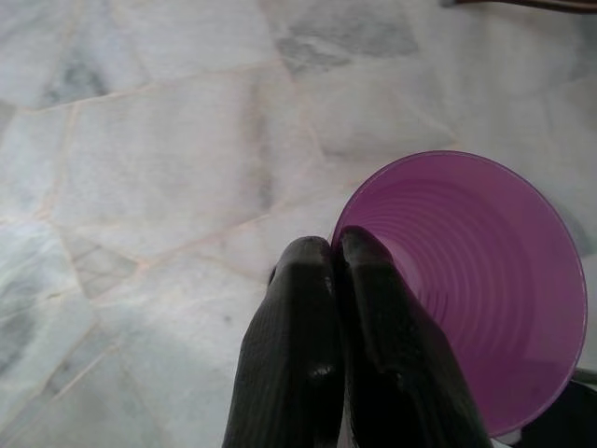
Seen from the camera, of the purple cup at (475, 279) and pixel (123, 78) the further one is pixel (123, 78).
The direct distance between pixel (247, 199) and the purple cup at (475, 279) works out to 55.5 centimetres.
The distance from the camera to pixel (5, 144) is 63.6 centimetres.
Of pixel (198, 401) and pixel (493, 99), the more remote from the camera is pixel (493, 99).
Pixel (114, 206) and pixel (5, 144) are 21.1 centimetres apart.
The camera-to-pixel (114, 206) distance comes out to 64.1 centimetres.
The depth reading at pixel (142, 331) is 62.7 centimetres.
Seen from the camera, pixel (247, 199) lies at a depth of 65.9 centimetres.
